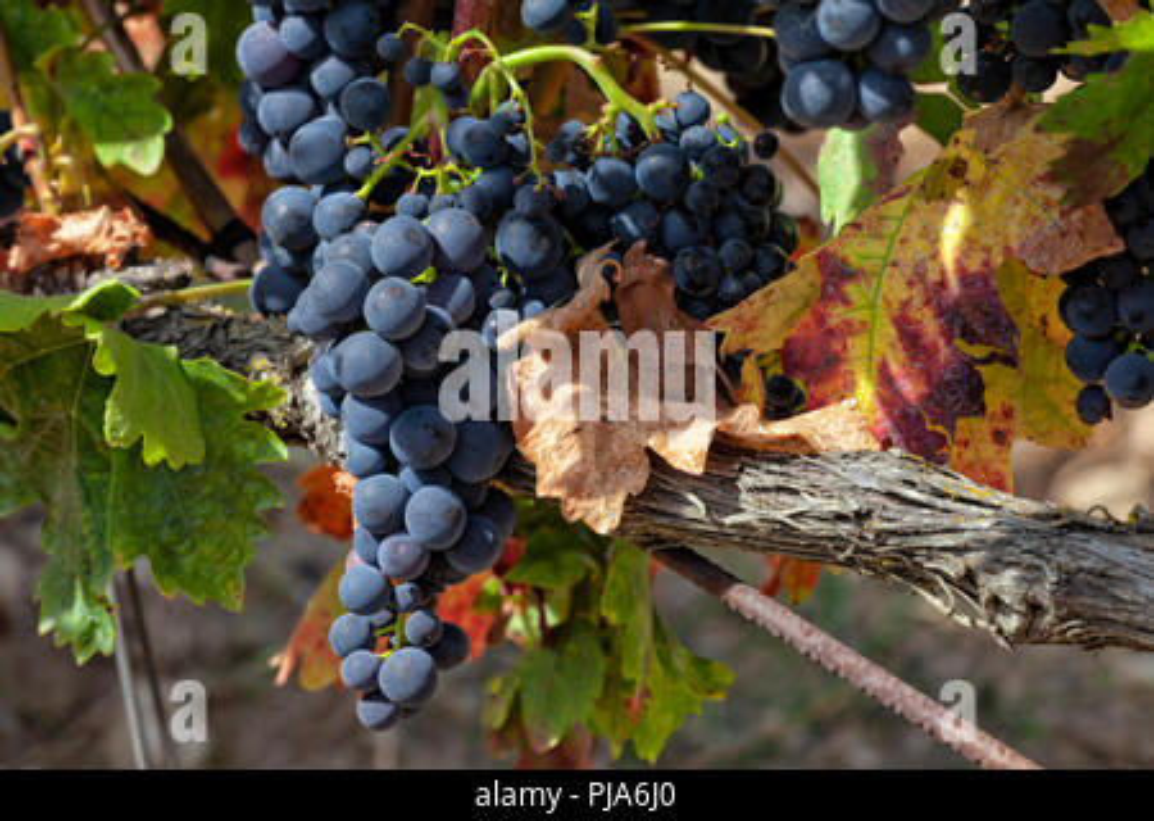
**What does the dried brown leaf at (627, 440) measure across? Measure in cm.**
approximately 8.4 cm

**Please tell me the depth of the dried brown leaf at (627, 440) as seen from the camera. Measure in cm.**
approximately 46.8 cm

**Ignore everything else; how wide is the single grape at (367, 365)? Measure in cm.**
approximately 1.5 cm

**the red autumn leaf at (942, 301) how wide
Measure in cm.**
approximately 8.7 cm

